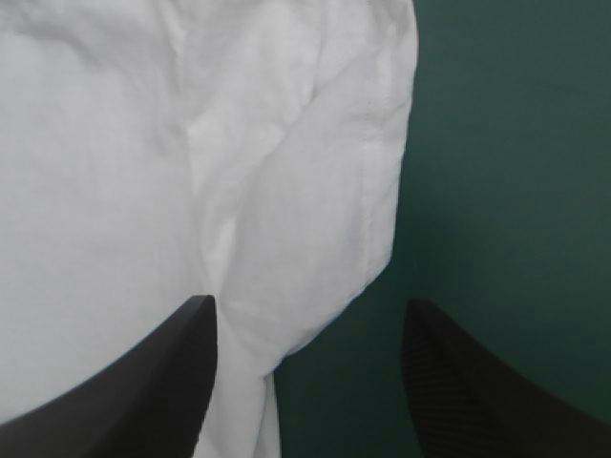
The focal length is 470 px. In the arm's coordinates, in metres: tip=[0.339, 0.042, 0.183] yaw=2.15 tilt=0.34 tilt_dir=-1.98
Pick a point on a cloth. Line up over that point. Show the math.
Cloth: pixel (196, 147)
Spot straight below the gripper: (348, 260)
Offset right in the picture: about -0.077 m
Offset up in the picture: about 0.053 m
Picture right, in the arm's axes = (cos(yaw), sin(yaw)) = (cos(2.15), sin(2.15)) = (-0.547, 0.837)
Picture up, in the arm's axes = (-sin(yaw), cos(yaw)) = (-0.837, -0.547)
Move = offset right * picture right + offset up * picture up = -0.077 * (-0.547, 0.837) + 0.053 * (-0.837, -0.547) = (-0.002, -0.093) m
Target = tip + move = (0.339, 0.042) + (-0.002, -0.093) = (0.337, -0.051) m
Distance to move = sqrt((-0.002)^2 + (-0.093)^2) = 0.093 m
Lined up already (within 0.02 m)? 0.093 >= 0.02, so no
